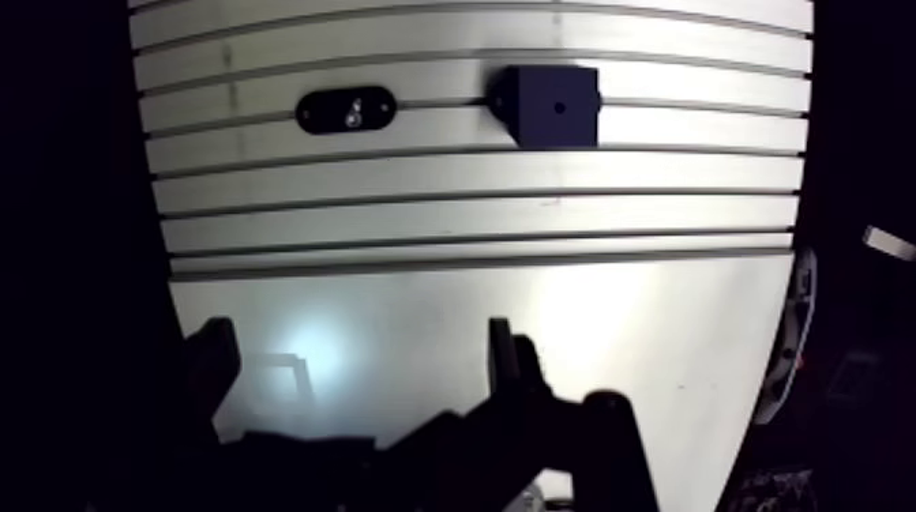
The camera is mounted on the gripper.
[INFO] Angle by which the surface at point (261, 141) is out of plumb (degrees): 90 degrees
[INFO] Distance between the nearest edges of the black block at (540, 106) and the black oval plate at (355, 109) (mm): 92 millimetres
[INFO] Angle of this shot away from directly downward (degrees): 20 degrees
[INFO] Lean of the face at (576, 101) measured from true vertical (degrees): 88 degrees
